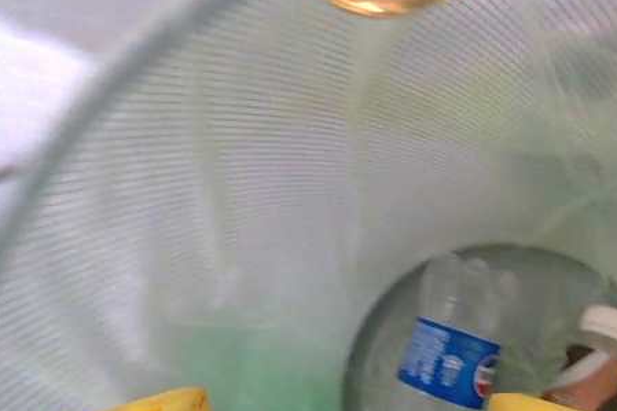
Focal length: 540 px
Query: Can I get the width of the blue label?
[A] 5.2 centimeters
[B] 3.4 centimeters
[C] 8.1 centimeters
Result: [A] 5.2 centimeters
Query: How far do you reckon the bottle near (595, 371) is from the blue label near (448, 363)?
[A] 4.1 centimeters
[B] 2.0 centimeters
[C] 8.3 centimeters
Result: [C] 8.3 centimeters
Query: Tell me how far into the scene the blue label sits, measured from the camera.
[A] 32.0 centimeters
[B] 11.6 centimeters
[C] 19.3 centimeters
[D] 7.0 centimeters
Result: [A] 32.0 centimeters
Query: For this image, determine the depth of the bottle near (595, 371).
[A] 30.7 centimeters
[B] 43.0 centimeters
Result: [A] 30.7 centimeters
